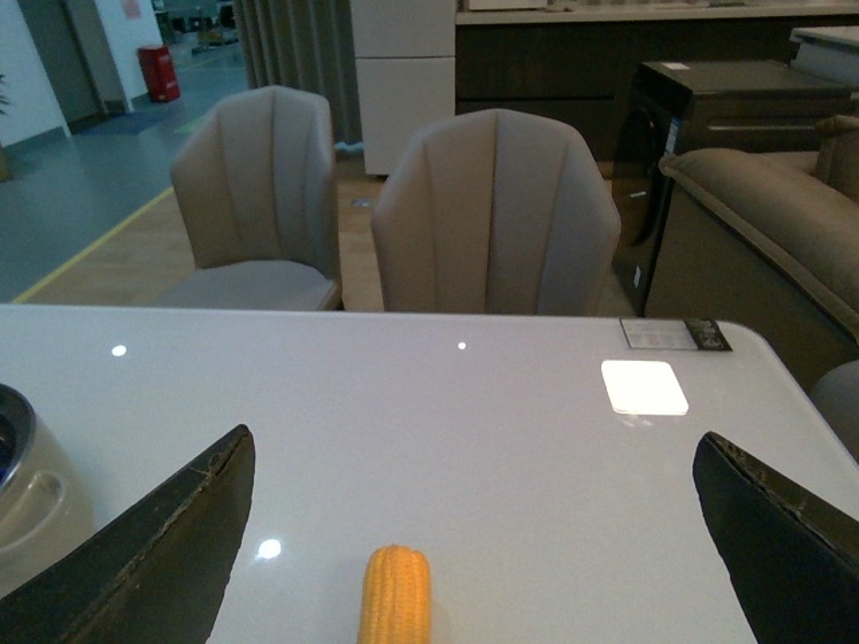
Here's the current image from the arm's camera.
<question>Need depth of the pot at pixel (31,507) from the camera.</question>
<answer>0.375 meters</answer>
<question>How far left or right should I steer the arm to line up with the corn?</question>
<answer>0.031 meters left</answer>
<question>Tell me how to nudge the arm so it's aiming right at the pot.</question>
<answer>0.291 meters left; 0.228 meters down</answer>
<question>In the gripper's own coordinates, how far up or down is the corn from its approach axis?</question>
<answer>0.262 meters down</answer>
